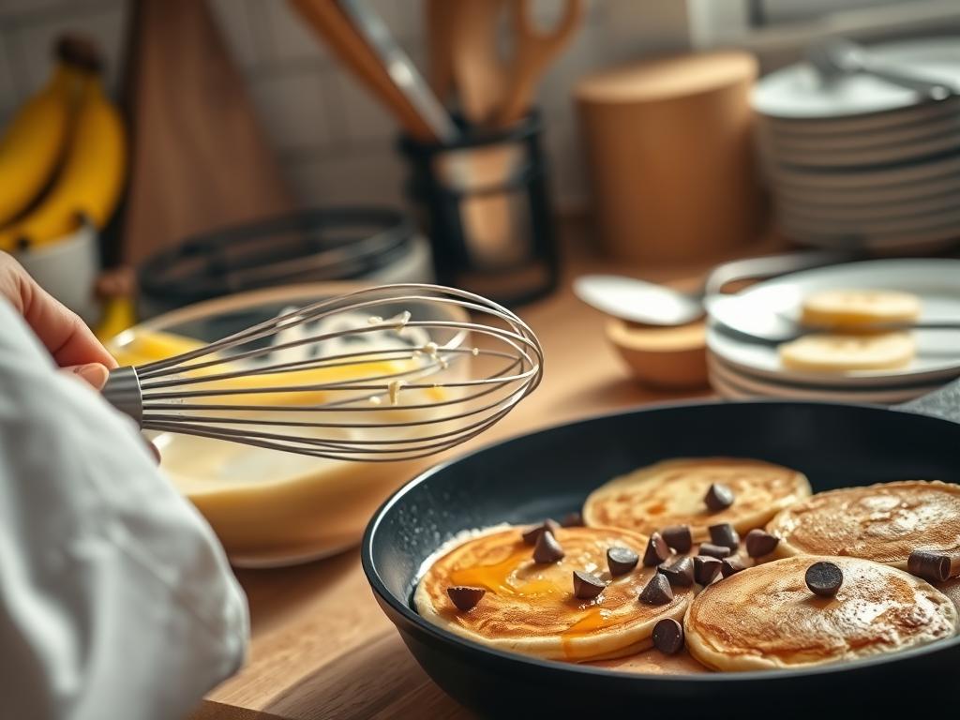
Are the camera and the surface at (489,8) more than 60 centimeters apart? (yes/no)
Yes.

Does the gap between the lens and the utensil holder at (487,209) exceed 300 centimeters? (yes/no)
No.

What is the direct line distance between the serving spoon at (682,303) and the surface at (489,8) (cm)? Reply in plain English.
Straight-line distance, the serving spoon at (682,303) to the surface at (489,8): 33 centimeters.

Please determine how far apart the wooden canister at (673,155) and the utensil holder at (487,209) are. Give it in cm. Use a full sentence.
distance from the wooden canister at (673,155) to the utensil holder at (487,209) is roughly 15 centimeters

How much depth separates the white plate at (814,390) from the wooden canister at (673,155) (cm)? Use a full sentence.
The extra depth of the wooden canister at (673,155) over the white plate at (814,390) is 36 centimeters.

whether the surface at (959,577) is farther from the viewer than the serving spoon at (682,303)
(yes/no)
No.

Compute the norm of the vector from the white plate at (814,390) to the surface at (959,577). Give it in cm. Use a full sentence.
In the real scene, the white plate at (814,390) and the surface at (959,577) are separated by 25 centimeters, point to point.

